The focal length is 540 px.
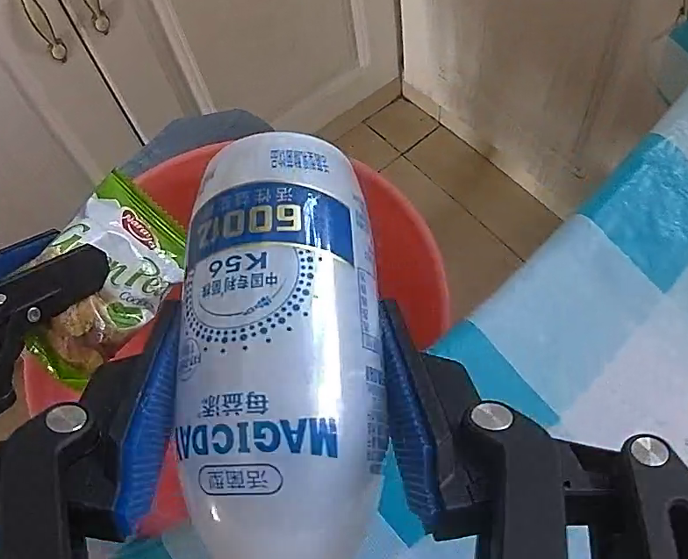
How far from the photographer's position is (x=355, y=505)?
9.1 cm

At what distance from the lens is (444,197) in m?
0.849

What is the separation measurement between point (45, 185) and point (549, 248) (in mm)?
561

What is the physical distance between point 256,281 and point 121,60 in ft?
1.662

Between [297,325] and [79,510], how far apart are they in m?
0.048

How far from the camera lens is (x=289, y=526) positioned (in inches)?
3.39

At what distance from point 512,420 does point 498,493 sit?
16mm

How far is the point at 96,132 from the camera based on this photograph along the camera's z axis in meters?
0.544

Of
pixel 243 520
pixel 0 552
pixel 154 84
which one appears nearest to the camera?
pixel 0 552

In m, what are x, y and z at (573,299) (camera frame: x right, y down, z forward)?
(0.074, 0.009, 0.164)

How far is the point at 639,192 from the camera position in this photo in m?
0.177

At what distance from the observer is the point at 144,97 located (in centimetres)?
55.3

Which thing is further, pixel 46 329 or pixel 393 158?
pixel 393 158

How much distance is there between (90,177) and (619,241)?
58.2 cm

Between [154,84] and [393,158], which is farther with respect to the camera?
[393,158]

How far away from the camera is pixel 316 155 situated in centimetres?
11.4

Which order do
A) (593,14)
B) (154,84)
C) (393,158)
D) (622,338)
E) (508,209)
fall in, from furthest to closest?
1. (393,158)
2. (508,209)
3. (154,84)
4. (593,14)
5. (622,338)

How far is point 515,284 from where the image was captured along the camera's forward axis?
16.8 centimetres

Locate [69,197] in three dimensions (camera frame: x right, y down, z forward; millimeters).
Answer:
(-326, -90, 582)

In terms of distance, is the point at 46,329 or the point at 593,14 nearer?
the point at 46,329

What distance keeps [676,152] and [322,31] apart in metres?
0.574

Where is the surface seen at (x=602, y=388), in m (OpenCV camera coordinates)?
(0.079, 0.036, 0.151)

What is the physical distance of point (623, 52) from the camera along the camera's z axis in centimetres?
45.6
